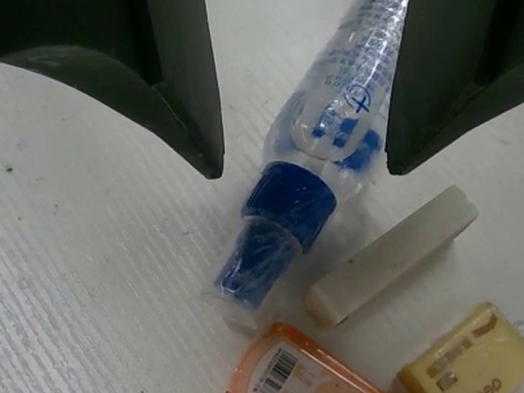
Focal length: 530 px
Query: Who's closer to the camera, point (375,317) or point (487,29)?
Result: Point (487,29)
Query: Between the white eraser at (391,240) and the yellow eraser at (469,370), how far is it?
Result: 0.040m
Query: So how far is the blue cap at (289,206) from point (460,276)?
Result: 0.061m
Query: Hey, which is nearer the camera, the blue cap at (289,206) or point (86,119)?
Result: The blue cap at (289,206)
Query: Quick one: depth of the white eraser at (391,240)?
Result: 0.144m
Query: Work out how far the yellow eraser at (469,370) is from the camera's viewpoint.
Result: 0.133m
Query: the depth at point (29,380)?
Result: 0.138m
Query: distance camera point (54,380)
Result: 0.139m
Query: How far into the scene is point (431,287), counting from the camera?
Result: 0.155m
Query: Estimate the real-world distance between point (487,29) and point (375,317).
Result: 0.096m
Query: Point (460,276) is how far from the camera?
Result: 0.157m
